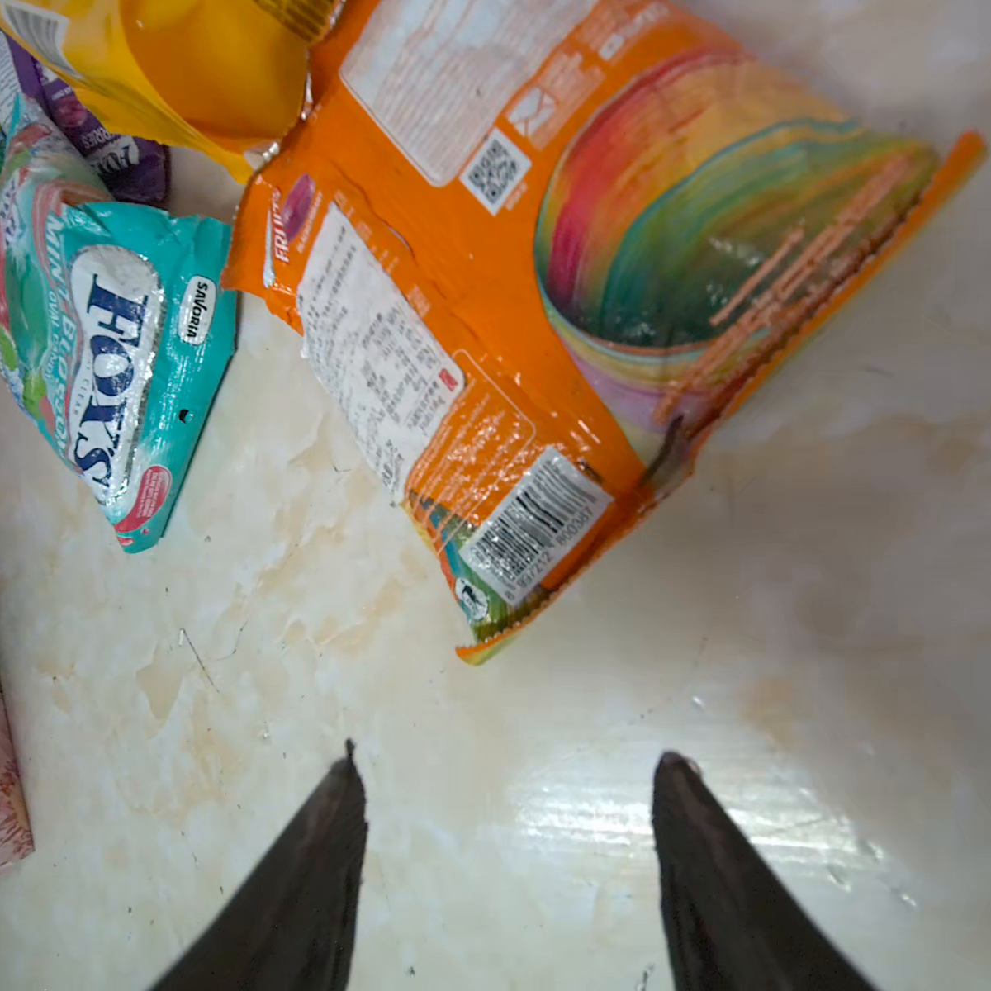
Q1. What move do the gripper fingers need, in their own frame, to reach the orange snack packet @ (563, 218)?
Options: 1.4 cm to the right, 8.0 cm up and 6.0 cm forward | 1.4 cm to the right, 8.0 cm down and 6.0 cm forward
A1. 1.4 cm to the right, 8.0 cm up and 6.0 cm forward

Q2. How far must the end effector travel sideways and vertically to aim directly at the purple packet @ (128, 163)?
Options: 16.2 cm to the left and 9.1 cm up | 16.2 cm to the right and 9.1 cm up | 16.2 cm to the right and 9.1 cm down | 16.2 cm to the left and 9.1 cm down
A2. 16.2 cm to the left and 9.1 cm up

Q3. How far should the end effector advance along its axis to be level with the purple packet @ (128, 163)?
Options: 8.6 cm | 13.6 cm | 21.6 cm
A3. 21.6 cm

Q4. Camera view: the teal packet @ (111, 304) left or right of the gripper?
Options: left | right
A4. left

